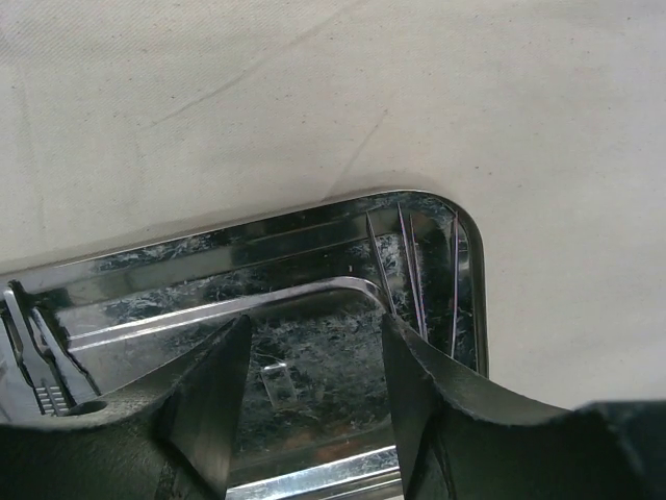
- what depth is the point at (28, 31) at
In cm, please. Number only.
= 11.8
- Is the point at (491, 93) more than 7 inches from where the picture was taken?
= No.
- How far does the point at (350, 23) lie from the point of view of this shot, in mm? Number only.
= 129
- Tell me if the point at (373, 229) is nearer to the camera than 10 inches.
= Yes.
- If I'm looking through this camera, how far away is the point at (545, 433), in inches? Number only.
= 1.7
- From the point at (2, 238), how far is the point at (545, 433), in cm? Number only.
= 17.3
